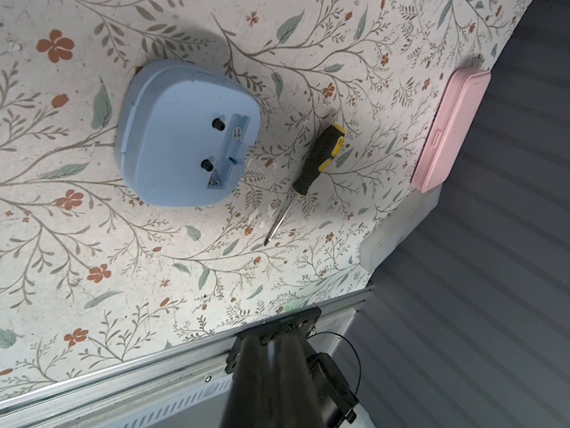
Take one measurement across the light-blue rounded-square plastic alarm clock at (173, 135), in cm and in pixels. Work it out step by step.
Physical size: about 9.1 cm
Edge pixels: (119, 117), (245, 159)
Size in the image = sqrt((245 - 119)^2 + (159 - 117)^2) = 133 px
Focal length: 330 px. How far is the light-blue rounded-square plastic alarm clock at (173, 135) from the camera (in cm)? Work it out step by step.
Depth = focal length * physical size / size in the image = 330 * 9.1 / 133 = 22.6 cm
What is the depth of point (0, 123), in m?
0.181
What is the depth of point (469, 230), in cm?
63.1
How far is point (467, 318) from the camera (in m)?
0.617
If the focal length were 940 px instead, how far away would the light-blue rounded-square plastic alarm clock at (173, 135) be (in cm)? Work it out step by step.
Depth = focal length * physical size / size in the image = 940 * 9.1 / 133 = 64.3 cm
